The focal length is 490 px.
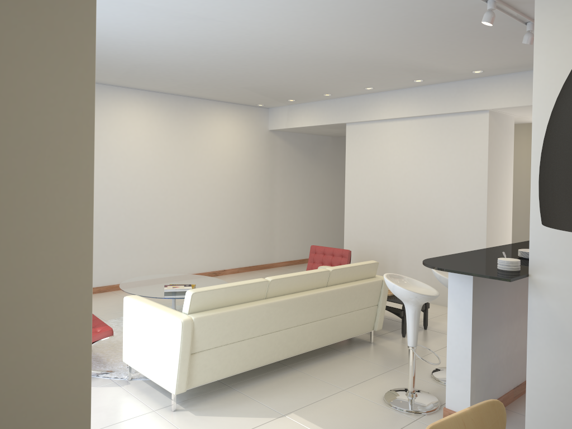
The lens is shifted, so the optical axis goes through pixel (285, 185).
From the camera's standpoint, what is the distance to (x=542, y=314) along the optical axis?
10.0ft

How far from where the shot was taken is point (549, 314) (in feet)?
9.95

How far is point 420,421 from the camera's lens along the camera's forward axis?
145 inches

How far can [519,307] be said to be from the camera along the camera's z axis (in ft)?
13.5

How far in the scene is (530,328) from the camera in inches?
122

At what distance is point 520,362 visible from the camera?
4.16 metres

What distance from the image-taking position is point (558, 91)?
9.84 ft

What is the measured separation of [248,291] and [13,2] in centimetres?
307

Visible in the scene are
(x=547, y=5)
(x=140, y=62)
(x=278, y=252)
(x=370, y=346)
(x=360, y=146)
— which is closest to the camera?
(x=547, y=5)

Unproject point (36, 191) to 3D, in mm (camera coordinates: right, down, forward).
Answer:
(-761, 18, 1505)

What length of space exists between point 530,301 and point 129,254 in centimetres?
625

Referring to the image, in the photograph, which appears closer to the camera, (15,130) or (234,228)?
(15,130)

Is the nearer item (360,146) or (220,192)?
(360,146)

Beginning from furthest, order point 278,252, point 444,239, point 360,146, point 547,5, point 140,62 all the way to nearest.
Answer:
point 278,252
point 360,146
point 444,239
point 140,62
point 547,5

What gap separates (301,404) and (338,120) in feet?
17.8

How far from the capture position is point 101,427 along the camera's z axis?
3503 millimetres

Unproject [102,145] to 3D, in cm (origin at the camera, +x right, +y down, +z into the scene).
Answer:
(-280, -61, 754)

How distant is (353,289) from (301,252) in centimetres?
558

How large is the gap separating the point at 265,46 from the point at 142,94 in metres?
3.44

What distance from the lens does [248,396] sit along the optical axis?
4.05 m

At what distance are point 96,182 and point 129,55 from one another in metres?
2.51

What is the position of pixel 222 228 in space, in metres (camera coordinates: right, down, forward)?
(-1.17, 0.79, 9.10)

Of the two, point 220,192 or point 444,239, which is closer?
point 444,239
